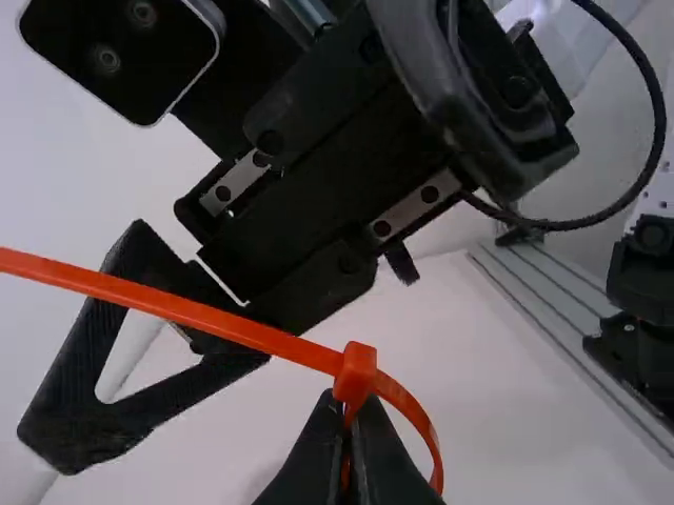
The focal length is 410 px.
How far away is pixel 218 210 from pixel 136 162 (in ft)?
2.618

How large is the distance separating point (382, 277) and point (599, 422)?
0.513 m

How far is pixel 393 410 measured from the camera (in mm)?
504

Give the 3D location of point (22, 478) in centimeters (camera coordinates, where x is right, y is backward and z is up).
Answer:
(-39.5, -49.9, -27.1)

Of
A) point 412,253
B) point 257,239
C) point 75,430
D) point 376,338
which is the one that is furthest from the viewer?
point 412,253

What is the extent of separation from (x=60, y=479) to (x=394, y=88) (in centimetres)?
64.7

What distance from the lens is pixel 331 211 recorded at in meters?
0.136

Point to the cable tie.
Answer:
(358, 371)

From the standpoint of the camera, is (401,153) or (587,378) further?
(587,378)

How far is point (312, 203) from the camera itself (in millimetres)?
136

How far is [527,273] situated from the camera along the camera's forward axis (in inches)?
27.30

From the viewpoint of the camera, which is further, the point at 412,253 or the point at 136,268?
the point at 412,253

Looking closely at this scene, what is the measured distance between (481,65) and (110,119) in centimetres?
88.4

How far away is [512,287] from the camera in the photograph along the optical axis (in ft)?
2.201

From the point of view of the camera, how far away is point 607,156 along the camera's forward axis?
83.6 centimetres

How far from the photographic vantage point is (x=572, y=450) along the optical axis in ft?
1.310

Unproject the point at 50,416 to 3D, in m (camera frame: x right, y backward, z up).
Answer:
(-0.058, -0.079, -0.031)

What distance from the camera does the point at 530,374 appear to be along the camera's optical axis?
51.2 cm
